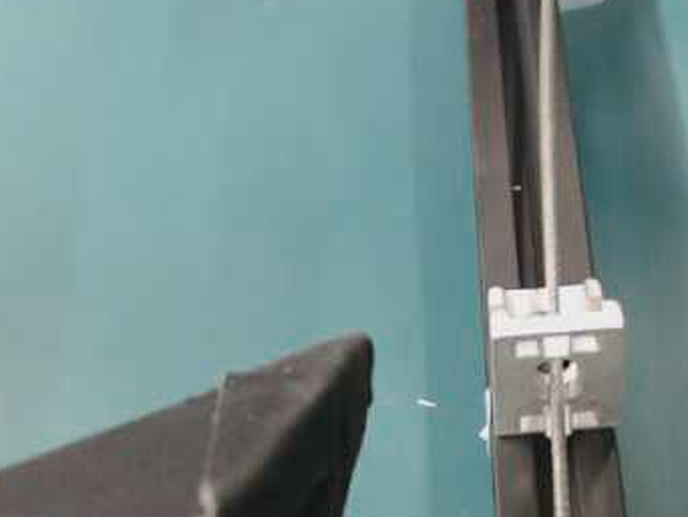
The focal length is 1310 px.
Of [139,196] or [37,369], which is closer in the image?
[37,369]

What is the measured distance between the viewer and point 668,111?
297mm

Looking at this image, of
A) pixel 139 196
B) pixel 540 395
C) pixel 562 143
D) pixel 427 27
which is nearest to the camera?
pixel 540 395

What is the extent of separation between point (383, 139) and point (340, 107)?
0.051 feet

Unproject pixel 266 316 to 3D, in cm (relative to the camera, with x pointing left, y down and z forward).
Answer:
(1.6, 1.2, 27.3)

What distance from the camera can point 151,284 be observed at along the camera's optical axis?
284mm

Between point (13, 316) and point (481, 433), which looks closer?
point (481, 433)

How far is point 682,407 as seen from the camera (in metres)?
0.244

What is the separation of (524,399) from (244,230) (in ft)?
0.367

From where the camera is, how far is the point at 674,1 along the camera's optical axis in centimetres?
32.1

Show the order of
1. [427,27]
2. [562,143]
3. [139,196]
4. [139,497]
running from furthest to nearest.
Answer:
1. [427,27]
2. [139,196]
3. [562,143]
4. [139,497]

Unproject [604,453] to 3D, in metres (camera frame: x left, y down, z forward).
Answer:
(-0.040, 0.030, 0.198)

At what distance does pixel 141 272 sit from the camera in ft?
0.939

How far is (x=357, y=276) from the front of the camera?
0.277m

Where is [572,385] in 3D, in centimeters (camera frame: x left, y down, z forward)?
(-3.4, 1.9, 19.1)

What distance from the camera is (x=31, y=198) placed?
30.6cm

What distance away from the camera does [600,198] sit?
28.2 cm

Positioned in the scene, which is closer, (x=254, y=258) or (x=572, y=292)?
(x=572, y=292)

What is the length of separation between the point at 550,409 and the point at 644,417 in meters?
0.057

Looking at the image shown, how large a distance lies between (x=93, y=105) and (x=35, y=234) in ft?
0.136

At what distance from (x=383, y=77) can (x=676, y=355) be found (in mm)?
106

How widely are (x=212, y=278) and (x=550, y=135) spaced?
83 mm

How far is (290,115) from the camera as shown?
0.312 meters
